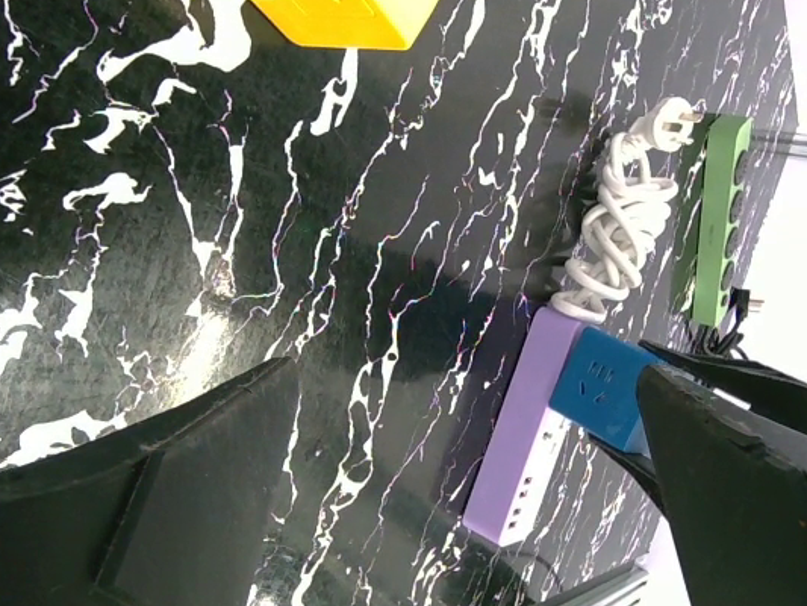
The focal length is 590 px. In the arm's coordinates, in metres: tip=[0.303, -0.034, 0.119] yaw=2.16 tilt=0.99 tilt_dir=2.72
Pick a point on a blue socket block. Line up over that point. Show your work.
Blue socket block: at (592, 394)
Going straight down, the gripper lands at: (227, 275)
Gap right in the picture ~ 0.188 m
Gap up in the picture ~ -0.120 m
Picture right, in the arm's axes = (cos(yaw), sin(yaw)) = (cos(2.16), sin(2.16)) = (-0.556, 0.831)
Picture up, in the arm's axes = (-sin(yaw), cos(yaw)) = (-0.831, -0.556)
Move = gap right * picture right + gap up * picture up = 0.188 * (-0.556, 0.831) + (-0.120) * (-0.831, -0.556) = (-0.005, 0.223) m
Target = tip + move = (0.303, -0.034) + (-0.005, 0.223) = (0.298, 0.189) m
Length of the move = sqrt((-0.005)**2 + 0.223**2) = 0.223 m
Lined up to begin with (within 0.02 m)? 0.223 >= 0.02, so no
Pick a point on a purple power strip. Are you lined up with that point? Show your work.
Purple power strip: at (512, 481)
Going straight down, the gripper lands at: (227, 275)
Gap right in the picture ~ 0.160 m
Gap up in the picture ~ -0.187 m
Picture right, in the arm's axes = (cos(yaw), sin(yaw)) = (cos(2.16), sin(2.16)) = (-0.556, 0.831)
Picture up, in the arm's axes = (-sin(yaw), cos(yaw)) = (-0.831, -0.556)
Move = gap right * picture right + gap up * picture up = 0.160 * (-0.556, 0.831) + (-0.187) * (-0.831, -0.556) = (0.066, 0.237) m
Target = tip + move = (0.303, -0.034) + (0.066, 0.237) = (0.369, 0.203) m
Length of the move = sqrt(0.066**2 + 0.237**2) = 0.246 m
Lined up (within 0.02 m)? 0.246 >= 0.02, so no
